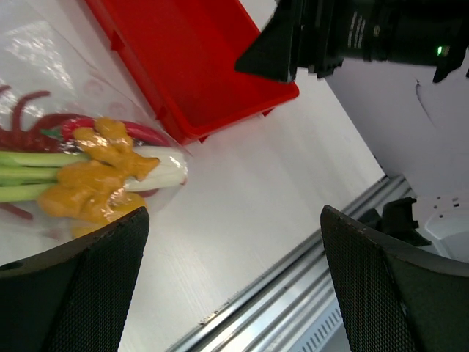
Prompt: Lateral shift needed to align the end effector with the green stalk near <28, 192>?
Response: Left: 0.223m

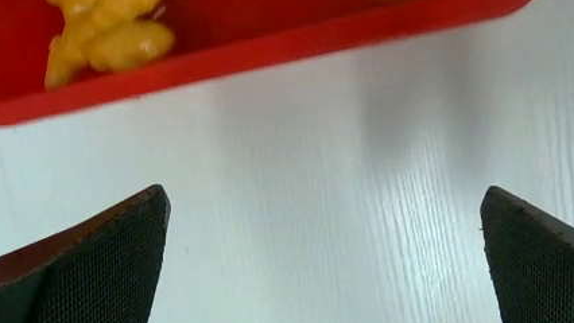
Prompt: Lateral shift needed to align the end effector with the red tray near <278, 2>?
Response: Left: 0.032m

